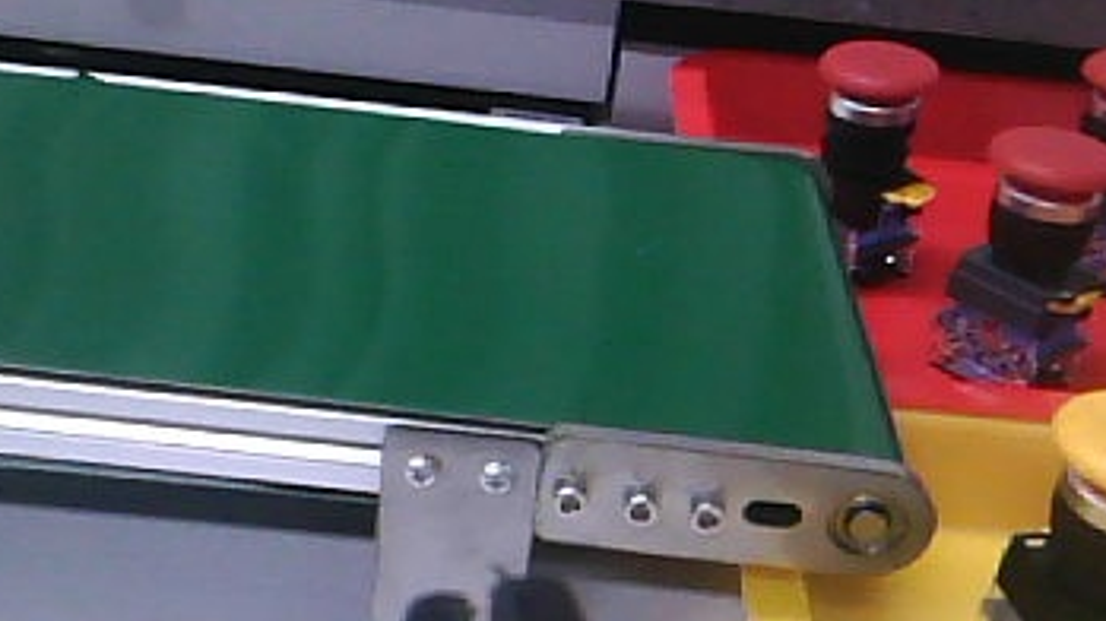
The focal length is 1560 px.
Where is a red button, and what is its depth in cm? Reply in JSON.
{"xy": [882, 74], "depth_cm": 49.5}
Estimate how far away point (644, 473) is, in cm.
32.1
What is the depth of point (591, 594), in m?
0.385
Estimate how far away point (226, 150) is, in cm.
42.3
